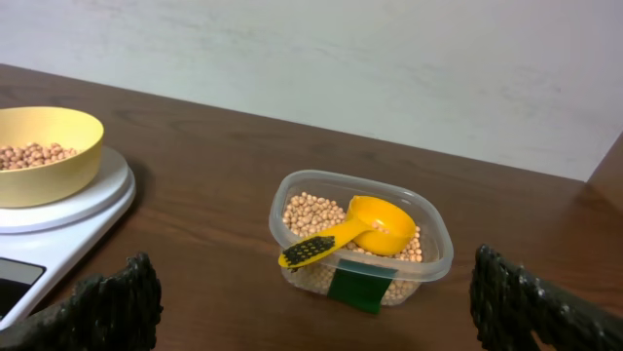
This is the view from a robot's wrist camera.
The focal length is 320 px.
Q: Sideways distance, fingertips to the yellow scoop at (377, 215)?
A. left 0.065m
B. right 0.065m
A: B.
Q: Sideways distance, fingertips to the bowl at (35, 185)?
A. left 0.216m
B. right 0.216m
A: A.
Q: Sideways distance, fingertips to the scale at (51, 233)?
A. right 0.218m
B. left 0.218m
A: B.
Q: How far back from the lens is the bowl at (35, 185)?
A. 0.246m
B. 0.444m
A: A.
